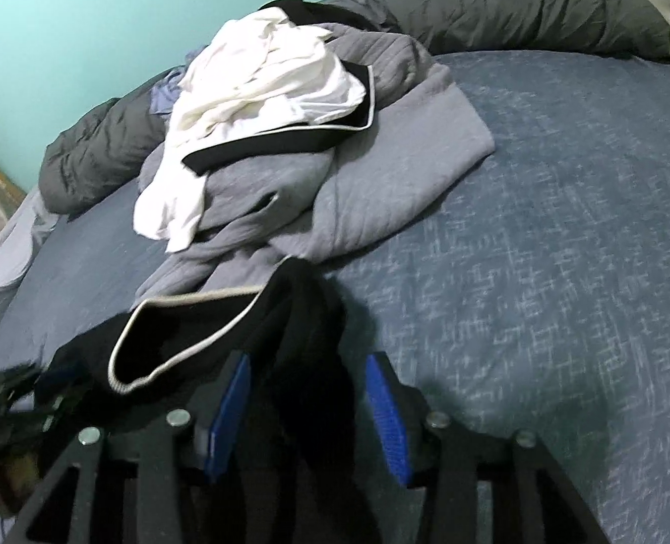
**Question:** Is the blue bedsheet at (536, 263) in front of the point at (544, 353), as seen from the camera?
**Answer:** no

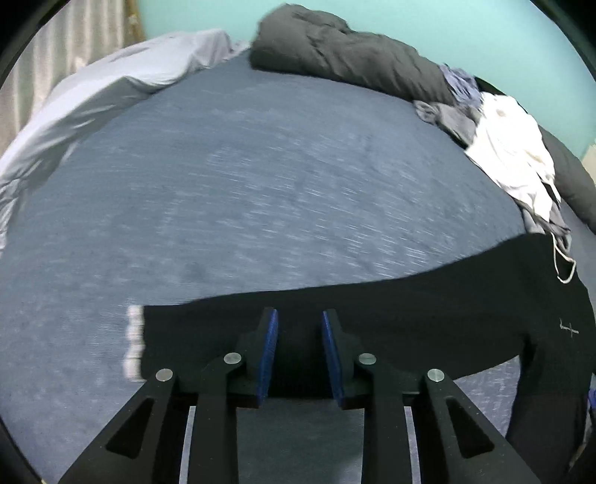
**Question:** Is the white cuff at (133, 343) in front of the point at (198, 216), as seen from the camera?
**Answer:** yes

